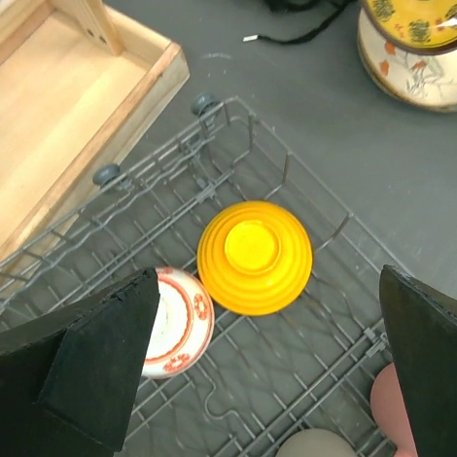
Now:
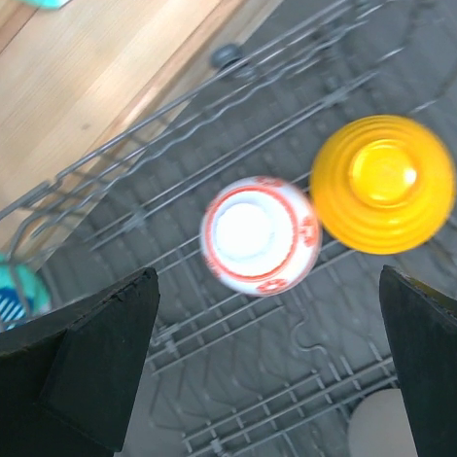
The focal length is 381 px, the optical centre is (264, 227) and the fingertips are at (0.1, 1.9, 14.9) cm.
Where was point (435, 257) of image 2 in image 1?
[309, 306]
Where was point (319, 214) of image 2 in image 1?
[208, 290]
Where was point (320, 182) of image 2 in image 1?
[204, 263]
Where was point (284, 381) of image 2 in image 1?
[205, 454]
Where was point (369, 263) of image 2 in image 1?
[257, 324]
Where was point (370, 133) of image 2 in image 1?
[237, 217]
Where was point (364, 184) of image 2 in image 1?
[239, 258]
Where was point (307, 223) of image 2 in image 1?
[199, 299]
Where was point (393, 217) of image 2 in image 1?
[268, 280]
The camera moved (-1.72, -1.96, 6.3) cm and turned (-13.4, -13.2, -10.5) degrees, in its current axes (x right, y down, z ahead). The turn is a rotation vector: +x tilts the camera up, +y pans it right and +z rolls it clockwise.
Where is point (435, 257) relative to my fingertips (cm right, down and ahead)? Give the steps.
Same point in image 1: (309, 306)
Lens distortion: small
With the camera's turn undone = (309, 306) rotated by (13.4, 13.2, 10.5) degrees = (392, 233)
Shift in x = 392 - 435 = -43 px
Pixels from centre = 392 - 264 = 128 px
Depth = (focal length * move right - pixels from centre * move ahead) / shift = (381 * (-1.72) - 128 * 6.3) / (-43) = (-655.32 - 806.4) / (-43) = -1461.72 / (-43) = 34.0 cm
Right of the camera = (x - centre x) * depth / focal length = (435 - 264) * 34.0 / 381 = 15.3 cm
Down from the camera = (y - centre y) * depth / focal length = (257 - 227) * 34.0 / 381 = 2.7 cm
From the fingertips = (right, down, depth) - fingertips = (15.3, 2.7, 34.0) - (0.1, 1.9, 14.9) = (15.2, 0.8, 19.1) cm
Between the fingers? no
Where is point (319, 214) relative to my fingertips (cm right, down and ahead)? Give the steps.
Same point in image 1: (208, 290)
Lens distortion: small
With the camera's turn undone = (208, 290) rotated by (13.4, 13.2, 10.5) degrees = (294, 197)
Shift in x = 294 - 319 = -25 px
Pixels from centre = 294 - 264 = 30 px
Depth = (focal length * move right - pixels from centre * move ahead) / shift = (381 * (-1.72) - 30 * 6.3) / (-25) = (-655.32 - 189) / (-25) = -844.32 / (-25) = 33.8 cm
Right of the camera = (x - centre x) * depth / focal length = (319 - 264) * 33.8 / 381 = 4.9 cm
Down from the camera = (y - centre y) * depth / focal length = (214 - 227) * 33.8 / 381 = -1.2 cm
From the fingertips = (right, down, depth) - fingertips = (4.9, -1.2, 33.8) - (0.1, 1.9, 14.9) = (4.8, -3.1, 18.9) cm
Between the fingers? no
